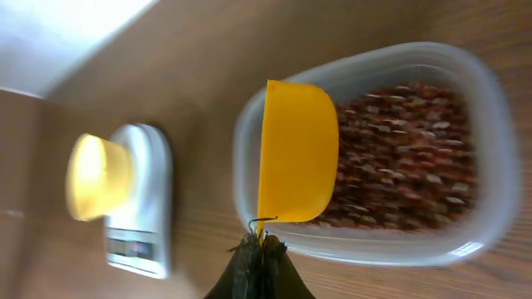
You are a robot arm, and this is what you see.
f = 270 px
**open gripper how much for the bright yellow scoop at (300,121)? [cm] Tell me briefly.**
The bright yellow scoop at (300,121) measures 3.3 centimetres across.

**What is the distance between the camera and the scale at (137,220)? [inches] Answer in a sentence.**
The range from the camera to the scale at (137,220) is 15.5 inches.

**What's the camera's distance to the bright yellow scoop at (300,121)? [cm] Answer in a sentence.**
Seen from the camera, the bright yellow scoop at (300,121) lies at a depth of 11.5 centimetres.

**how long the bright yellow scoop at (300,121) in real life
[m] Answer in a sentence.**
Taking its longest dimension, the bright yellow scoop at (300,121) measures about 0.060 metres.

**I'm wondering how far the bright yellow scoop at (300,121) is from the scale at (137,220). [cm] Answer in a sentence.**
The bright yellow scoop at (300,121) lies at a distance from the scale at (137,220) of about 36.2 centimetres.

